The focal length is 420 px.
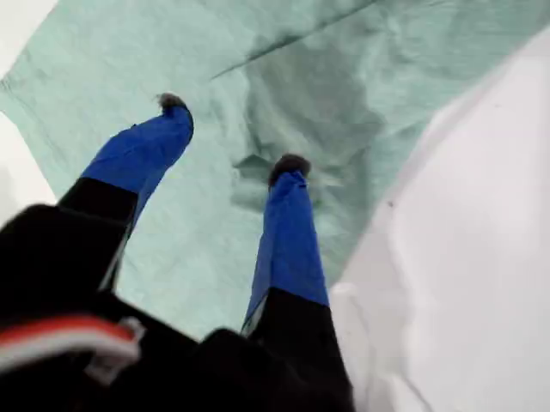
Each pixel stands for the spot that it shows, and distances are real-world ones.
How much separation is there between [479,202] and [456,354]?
4.19 inches

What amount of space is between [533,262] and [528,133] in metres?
0.076

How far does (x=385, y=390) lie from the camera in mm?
309

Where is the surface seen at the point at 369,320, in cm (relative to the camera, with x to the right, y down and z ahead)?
(6.8, 8.1, 29.7)

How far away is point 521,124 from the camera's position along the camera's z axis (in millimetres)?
226

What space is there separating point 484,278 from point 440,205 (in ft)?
0.173

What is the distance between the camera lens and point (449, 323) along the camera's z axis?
27.6 centimetres

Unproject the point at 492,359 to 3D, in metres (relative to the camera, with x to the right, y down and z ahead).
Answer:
(0.141, 0.098, 0.272)

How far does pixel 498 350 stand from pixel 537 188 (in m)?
0.107

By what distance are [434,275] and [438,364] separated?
2.63 inches

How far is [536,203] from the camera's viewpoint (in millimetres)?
236

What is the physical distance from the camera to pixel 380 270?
28.3 cm

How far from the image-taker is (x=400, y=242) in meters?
0.272

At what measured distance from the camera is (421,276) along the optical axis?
273mm

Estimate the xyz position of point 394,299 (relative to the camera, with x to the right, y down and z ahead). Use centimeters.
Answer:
(8.2, 6.3, 28.5)

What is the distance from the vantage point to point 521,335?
261 millimetres

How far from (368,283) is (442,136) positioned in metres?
0.108

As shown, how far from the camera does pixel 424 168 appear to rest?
0.830ft
